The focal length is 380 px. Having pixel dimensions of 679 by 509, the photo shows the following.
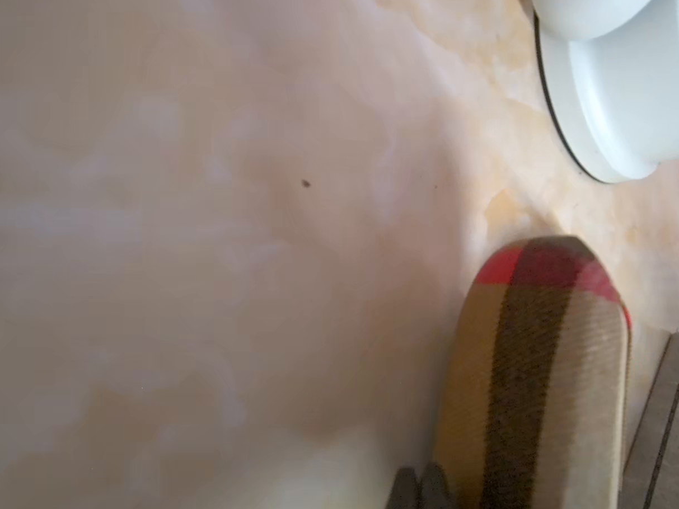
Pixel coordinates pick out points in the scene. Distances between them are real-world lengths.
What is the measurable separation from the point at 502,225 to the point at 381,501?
0.100 m

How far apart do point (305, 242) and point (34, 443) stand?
0.063 m

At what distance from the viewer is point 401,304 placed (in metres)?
0.117

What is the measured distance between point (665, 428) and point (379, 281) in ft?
0.684

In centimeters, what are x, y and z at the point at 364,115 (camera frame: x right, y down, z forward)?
(0.8, -3.7, 11.2)

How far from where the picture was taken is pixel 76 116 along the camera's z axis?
0.277 ft

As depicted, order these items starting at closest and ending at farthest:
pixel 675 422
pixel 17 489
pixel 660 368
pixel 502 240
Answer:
pixel 17 489 → pixel 502 240 → pixel 675 422 → pixel 660 368

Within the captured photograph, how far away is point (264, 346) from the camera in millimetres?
99

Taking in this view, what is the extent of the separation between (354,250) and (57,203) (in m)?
0.063

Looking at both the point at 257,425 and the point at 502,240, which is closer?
the point at 257,425

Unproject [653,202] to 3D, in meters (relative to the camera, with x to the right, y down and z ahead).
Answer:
(0.193, -0.031, 0.201)

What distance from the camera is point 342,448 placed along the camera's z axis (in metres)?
0.108

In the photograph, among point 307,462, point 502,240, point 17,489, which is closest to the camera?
point 17,489

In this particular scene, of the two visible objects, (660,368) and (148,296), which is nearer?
(148,296)

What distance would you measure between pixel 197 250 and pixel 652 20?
0.156m

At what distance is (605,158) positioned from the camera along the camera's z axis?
0.149 metres

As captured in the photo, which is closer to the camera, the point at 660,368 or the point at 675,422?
the point at 675,422

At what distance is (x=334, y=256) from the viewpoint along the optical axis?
0.107 metres

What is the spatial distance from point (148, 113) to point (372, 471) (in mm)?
104

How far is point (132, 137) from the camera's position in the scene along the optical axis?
0.289ft

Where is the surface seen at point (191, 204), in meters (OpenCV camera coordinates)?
(-0.031, -0.010, 0.093)

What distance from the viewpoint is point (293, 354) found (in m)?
0.102

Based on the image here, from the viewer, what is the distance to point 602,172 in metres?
0.158
